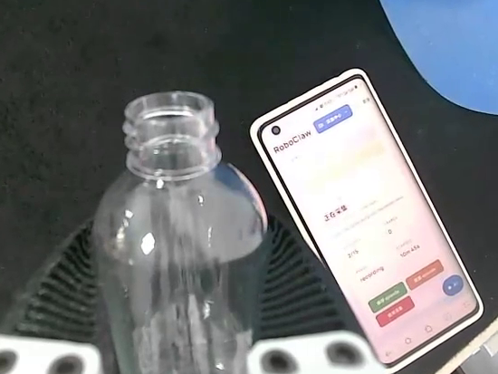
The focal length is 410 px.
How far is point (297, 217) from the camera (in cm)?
23.7
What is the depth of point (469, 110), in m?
0.254
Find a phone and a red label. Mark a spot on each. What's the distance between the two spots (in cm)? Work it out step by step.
Phone: pixel (331, 150), depth ~ 24.1 cm
Red label: pixel (404, 304), depth ~ 24.3 cm
Offset in the image plane ~ 10.1 cm
Depth offset = 24.3 - 24.1 = 0.2 cm
Total distance = sqrt(offset in the image plane**2 + depth offset**2) = sqrt(10.1**2 + 0.2**2) = 10.1 cm
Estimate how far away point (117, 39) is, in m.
0.228
